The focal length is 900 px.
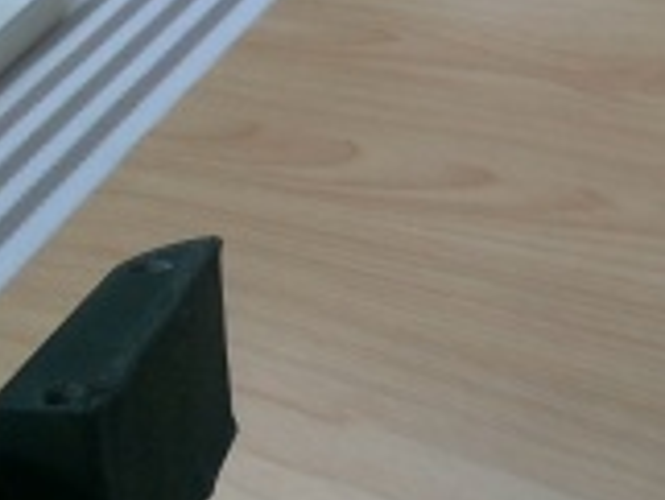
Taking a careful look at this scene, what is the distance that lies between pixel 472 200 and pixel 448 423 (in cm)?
8.0

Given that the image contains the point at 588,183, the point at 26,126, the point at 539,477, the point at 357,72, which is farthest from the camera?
the point at 26,126

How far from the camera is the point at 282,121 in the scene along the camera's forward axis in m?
0.328

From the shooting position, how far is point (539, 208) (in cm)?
26.8

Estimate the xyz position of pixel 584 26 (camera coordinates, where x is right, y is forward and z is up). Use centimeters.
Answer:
(9.4, 32.3, 8.3)

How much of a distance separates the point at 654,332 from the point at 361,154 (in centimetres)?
11.9

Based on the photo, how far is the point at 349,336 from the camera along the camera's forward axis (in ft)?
0.833

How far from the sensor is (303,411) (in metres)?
0.241

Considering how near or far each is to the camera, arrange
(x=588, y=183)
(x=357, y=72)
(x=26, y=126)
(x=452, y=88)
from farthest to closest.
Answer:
1. (x=26, y=126)
2. (x=357, y=72)
3. (x=452, y=88)
4. (x=588, y=183)

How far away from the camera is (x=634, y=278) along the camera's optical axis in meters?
0.241

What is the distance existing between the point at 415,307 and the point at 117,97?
0.170m

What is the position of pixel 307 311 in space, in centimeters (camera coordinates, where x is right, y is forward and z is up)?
(-0.6, 26.4, -1.8)

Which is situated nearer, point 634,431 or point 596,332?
point 634,431

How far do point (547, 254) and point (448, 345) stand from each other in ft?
0.135

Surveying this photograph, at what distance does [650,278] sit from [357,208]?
95 mm

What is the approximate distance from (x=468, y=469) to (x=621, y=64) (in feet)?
0.529

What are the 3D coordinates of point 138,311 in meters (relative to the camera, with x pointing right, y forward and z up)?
(-0.018, 0.085, -0.006)

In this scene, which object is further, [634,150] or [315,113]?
[315,113]

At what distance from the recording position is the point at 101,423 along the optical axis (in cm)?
7.0

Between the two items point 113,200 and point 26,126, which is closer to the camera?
point 113,200

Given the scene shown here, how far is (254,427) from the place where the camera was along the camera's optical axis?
242mm

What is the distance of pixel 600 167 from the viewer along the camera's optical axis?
27.3 centimetres

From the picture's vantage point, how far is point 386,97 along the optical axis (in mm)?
323
